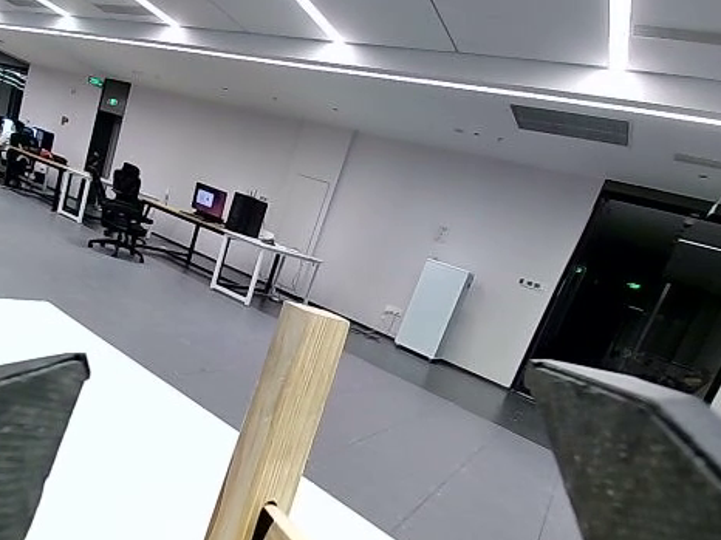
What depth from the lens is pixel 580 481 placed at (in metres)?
0.08

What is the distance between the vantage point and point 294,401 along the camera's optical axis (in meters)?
0.20

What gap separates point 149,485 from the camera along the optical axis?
0.39 meters

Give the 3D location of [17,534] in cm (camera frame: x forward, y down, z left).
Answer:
(6.4, 4.1, 5.3)

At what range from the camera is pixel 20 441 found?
66mm

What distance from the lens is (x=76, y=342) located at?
642 millimetres

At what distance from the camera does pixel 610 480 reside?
0.07 metres

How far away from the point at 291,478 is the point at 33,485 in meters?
0.15

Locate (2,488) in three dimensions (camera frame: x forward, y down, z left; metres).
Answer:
(0.061, 0.032, 0.053)

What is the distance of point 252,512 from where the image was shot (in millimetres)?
187

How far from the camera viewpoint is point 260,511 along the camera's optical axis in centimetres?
19.2

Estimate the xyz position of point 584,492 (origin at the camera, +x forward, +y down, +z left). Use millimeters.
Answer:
(77, 37, -37)

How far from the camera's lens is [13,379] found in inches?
2.56

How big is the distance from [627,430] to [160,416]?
55.2 centimetres
